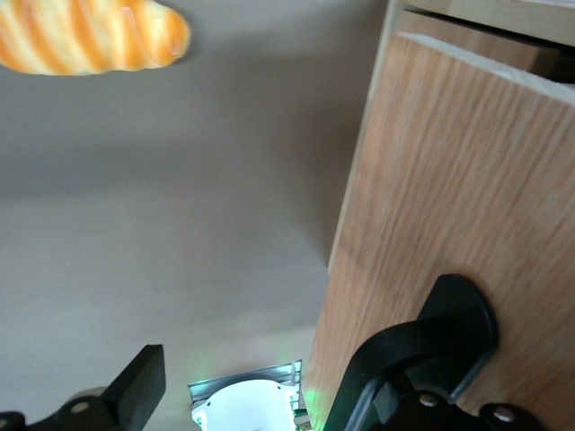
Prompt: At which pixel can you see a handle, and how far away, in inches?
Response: column 454, row 314, 5.4 inches

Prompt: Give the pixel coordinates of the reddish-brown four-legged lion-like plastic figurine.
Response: No reddish-brown four-legged lion-like plastic figurine visible

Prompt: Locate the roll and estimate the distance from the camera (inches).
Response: column 91, row 36, 9.1 inches

